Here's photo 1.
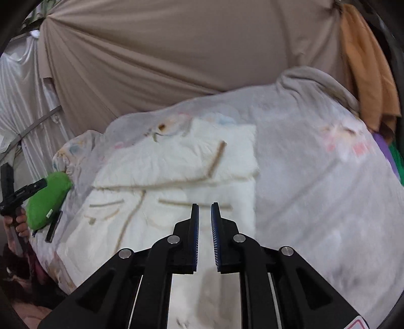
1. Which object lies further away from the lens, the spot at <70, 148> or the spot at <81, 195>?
My answer is the spot at <70, 148>.
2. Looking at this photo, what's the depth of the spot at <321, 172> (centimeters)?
About 26.5 centimetres from the camera.
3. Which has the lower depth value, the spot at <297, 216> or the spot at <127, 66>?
Going with the spot at <297, 216>.
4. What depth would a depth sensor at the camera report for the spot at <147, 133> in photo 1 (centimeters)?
Its depth is about 63.8 centimetres.
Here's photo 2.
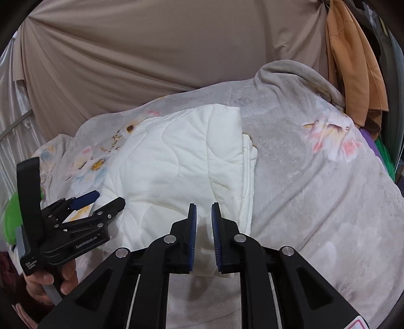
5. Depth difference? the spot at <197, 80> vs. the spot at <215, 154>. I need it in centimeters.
Something like 41.1 centimetres.
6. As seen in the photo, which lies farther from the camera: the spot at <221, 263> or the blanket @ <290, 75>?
It would be the blanket @ <290, 75>.
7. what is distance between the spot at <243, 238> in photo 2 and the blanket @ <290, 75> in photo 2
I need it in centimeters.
About 59.4 centimetres.
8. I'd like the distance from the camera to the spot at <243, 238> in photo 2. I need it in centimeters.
7.4 centimetres.
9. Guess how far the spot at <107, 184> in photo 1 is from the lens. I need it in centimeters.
It's roughly 41.4 centimetres from the lens.
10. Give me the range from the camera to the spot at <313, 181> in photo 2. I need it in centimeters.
It's roughly 23.9 centimetres from the lens.
